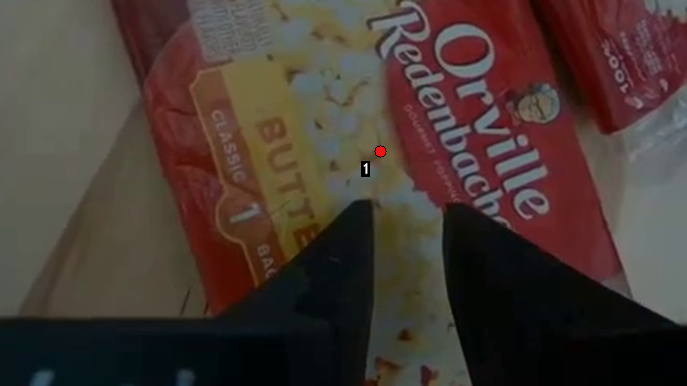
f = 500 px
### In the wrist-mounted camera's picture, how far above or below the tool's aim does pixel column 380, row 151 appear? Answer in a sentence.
According to the wrist camera, pixel column 380, row 151 sits relative to the claw's center line at 1.3 centimetres up.

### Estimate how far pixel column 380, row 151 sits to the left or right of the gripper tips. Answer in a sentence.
Seen from the wrist camera, pixel column 380, row 151 is offset from the fingertips by 0.7 centimetres left.

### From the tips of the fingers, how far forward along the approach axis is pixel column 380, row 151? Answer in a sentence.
Measured along the approach axis, the fingertips are short of pixel column 380, row 151 by 1.2 centimetres.

